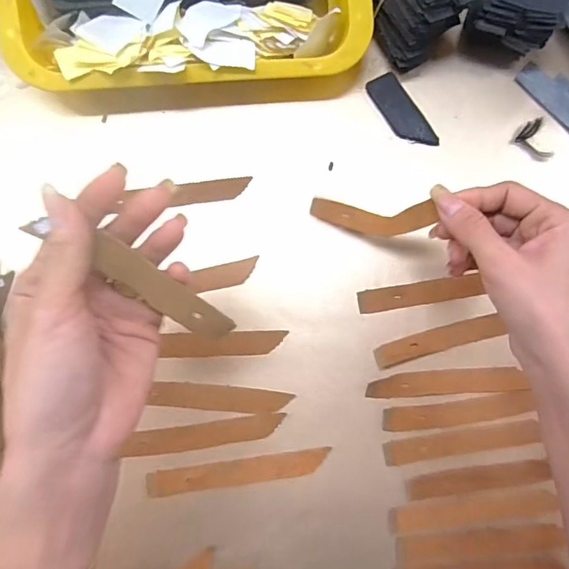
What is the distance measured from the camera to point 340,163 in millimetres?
367

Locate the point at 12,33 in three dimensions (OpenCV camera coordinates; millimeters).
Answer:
(-182, -169, 332)

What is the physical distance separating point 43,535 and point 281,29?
0.330 meters

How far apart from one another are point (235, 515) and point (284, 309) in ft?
0.476

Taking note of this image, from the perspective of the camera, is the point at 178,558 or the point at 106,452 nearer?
the point at 106,452

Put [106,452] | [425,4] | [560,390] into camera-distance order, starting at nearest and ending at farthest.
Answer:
[106,452], [560,390], [425,4]

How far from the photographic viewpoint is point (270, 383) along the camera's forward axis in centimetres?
35.9

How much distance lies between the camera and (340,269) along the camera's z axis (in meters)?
0.363

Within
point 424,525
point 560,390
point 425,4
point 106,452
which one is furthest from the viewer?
point 424,525

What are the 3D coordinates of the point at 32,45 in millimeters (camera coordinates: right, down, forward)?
(-172, -165, 339)

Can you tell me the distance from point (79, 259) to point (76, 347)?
0.039m

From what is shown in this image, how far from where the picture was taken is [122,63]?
0.330 metres

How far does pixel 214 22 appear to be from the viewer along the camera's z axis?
34.0cm

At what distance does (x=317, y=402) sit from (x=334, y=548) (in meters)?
0.098

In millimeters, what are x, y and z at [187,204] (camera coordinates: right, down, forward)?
(-71, -59, 362)

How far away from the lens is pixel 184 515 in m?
0.355

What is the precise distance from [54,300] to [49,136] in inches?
8.37

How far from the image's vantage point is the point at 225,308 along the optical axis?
1.168ft

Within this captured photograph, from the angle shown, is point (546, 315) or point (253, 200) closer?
point (546, 315)

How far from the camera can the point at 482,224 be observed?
10.71 inches

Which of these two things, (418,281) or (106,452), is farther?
(418,281)

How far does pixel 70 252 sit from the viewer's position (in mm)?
221

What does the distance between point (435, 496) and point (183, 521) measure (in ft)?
0.575
